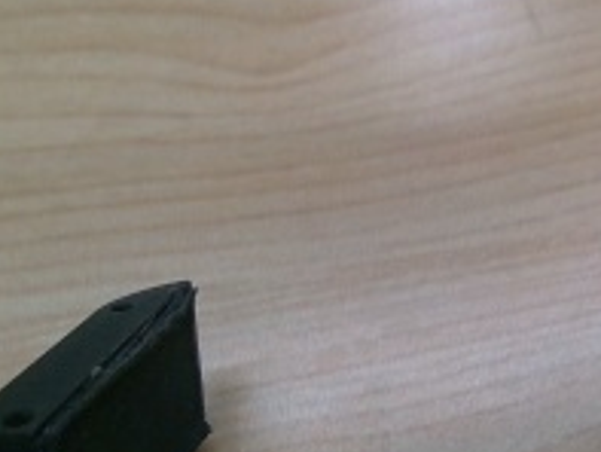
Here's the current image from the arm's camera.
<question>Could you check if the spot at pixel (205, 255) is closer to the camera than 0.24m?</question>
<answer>yes</answer>
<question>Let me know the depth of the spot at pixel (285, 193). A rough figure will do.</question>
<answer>about 13cm</answer>
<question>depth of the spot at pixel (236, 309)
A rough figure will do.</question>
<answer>about 12cm</answer>
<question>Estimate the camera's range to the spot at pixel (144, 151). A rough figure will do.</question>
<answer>about 14cm</answer>
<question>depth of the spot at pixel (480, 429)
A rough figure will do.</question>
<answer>about 10cm</answer>
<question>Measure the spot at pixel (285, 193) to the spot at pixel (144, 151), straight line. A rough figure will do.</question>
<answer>about 3cm</answer>
